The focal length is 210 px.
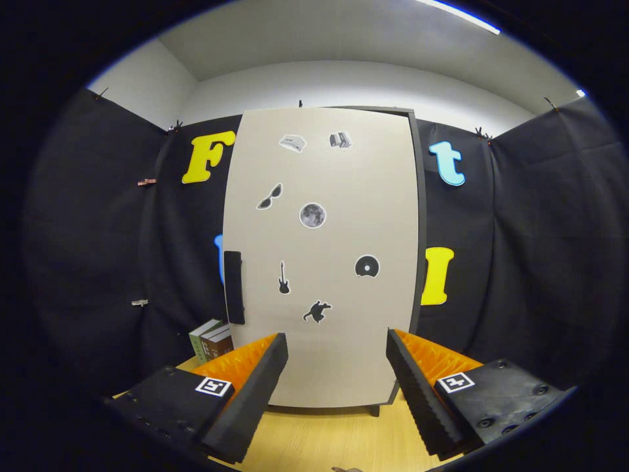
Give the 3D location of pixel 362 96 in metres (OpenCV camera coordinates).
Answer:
(0.264, -1.018, 1.053)

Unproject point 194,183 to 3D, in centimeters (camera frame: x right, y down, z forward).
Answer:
(-60.1, -30.3, 92.4)

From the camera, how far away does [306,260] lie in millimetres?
375

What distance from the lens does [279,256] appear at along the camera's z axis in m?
0.376

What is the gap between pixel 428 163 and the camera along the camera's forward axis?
3.066 feet

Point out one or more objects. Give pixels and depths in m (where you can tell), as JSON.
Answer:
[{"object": "black handle", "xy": [233, 287], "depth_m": 0.373}, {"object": "light wooden tabletop", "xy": [325, 439]}, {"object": "tall beige cabinet", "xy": [321, 262], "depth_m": 0.374}]

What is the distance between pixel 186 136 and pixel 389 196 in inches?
49.13

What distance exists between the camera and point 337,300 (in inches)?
14.54

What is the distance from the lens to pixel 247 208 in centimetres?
38.2

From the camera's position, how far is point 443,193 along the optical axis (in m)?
0.915

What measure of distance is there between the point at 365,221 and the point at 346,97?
117.6cm

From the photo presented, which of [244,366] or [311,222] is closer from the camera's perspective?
[244,366]

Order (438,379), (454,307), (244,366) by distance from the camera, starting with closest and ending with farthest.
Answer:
(438,379), (244,366), (454,307)

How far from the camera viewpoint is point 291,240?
37.7 centimetres

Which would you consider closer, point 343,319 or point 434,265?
point 343,319

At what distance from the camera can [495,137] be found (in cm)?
88.6

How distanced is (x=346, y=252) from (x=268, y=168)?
0.753 feet

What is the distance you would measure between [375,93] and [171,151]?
131.4 centimetres
